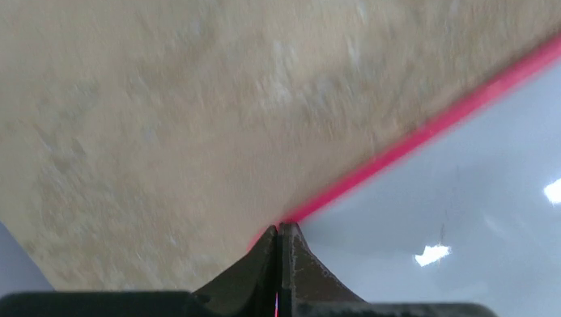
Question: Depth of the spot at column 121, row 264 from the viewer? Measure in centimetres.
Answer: About 19.9 cm.

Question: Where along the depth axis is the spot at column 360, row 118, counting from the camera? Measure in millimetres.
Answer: I'd say 133 mm.

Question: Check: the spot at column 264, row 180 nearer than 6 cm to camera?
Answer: No

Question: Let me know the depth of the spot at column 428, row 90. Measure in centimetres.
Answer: I'd say 12.2 cm.

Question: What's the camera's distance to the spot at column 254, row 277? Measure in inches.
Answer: Maybe 3.5 in.

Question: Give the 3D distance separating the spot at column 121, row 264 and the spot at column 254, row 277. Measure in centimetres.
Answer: That's roughly 14.1 cm.

